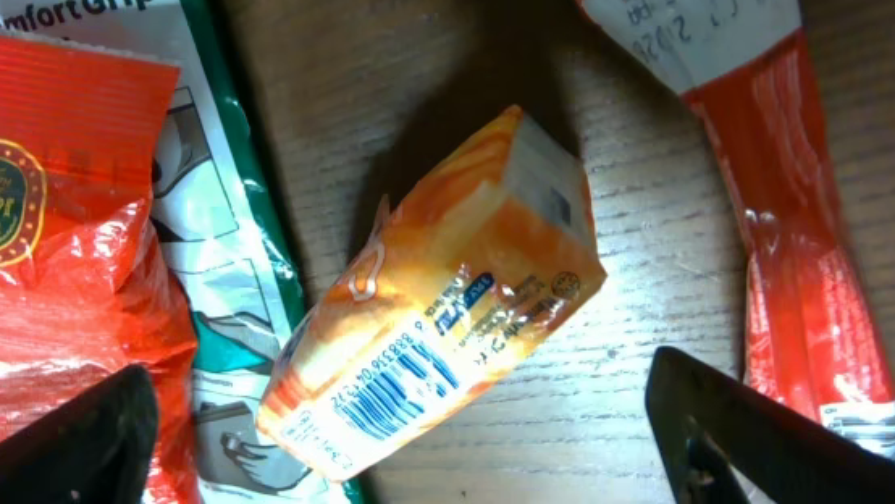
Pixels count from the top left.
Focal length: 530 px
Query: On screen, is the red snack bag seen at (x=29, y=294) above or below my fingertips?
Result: above
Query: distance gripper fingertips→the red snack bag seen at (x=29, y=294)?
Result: 8.1 centimeters
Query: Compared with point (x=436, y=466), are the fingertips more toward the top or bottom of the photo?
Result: top
